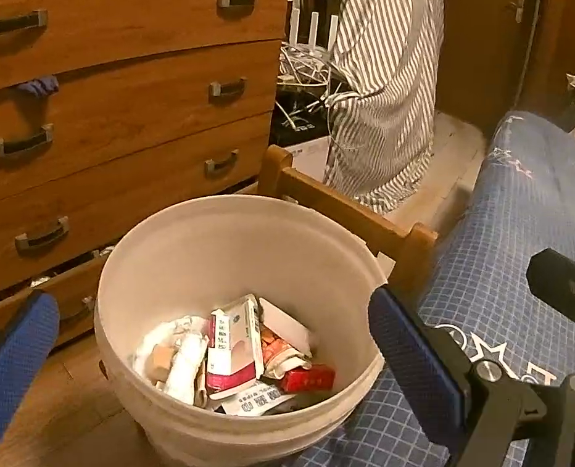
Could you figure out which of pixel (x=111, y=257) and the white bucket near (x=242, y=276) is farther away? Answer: The white bucket near (x=242, y=276) lies farther out.
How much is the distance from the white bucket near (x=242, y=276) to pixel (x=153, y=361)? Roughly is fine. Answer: My estimate is 5 in.
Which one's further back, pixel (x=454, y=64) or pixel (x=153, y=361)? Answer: Pixel (x=454, y=64) is the farther one.
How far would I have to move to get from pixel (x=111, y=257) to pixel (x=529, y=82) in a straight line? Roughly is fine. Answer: It's about 94 in.
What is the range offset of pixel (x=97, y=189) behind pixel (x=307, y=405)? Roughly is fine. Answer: Looks like 9 in.
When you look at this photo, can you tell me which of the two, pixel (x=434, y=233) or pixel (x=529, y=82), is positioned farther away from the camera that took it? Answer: Pixel (x=529, y=82) is the more distant one.
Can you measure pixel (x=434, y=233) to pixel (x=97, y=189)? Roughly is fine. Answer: Straight line: 21 in.
